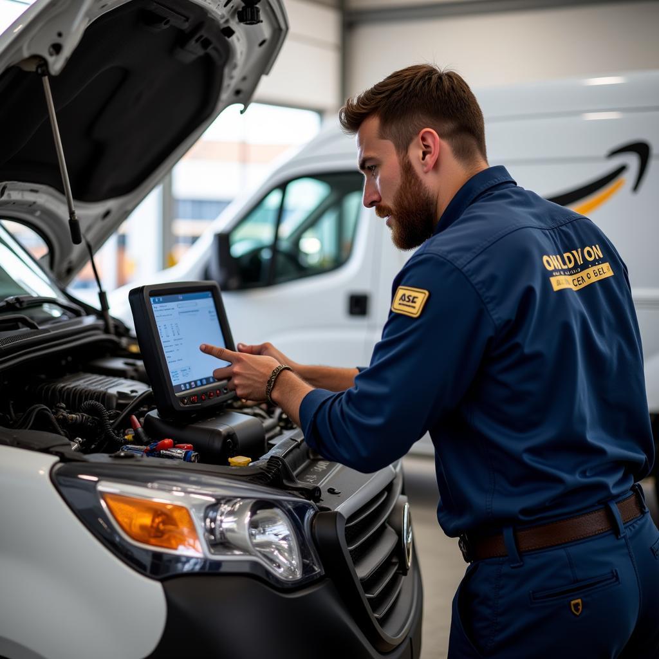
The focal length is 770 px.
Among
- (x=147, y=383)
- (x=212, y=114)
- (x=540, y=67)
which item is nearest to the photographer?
(x=147, y=383)

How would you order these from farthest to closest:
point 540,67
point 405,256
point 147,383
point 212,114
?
point 540,67
point 405,256
point 212,114
point 147,383

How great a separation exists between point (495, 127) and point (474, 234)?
9.41 ft

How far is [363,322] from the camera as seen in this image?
447 centimetres

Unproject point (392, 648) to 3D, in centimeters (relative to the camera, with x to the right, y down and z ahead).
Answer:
(14, 72, 175)

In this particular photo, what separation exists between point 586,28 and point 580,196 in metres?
5.15

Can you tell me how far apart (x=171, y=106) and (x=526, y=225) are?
68.6 inches

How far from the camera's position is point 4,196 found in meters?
2.62

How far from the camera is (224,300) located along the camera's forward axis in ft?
15.5

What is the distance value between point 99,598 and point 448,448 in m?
0.74

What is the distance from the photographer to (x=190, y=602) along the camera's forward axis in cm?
141

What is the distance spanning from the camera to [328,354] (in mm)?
4551

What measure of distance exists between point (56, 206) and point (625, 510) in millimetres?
2252

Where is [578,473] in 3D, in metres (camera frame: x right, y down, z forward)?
(0.49, 0.28, 1.50)

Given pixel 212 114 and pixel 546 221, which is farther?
pixel 212 114

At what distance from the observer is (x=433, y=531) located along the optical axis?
4070 millimetres

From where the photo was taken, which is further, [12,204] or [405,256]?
[405,256]

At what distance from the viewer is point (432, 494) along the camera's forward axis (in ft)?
15.3

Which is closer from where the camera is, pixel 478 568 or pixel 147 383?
pixel 478 568

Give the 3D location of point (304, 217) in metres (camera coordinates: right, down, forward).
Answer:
(-0.15, -0.67, 4.58)

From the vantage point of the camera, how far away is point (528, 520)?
4.94 feet

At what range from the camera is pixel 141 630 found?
1.41 m

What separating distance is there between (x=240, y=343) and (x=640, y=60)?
24.5ft
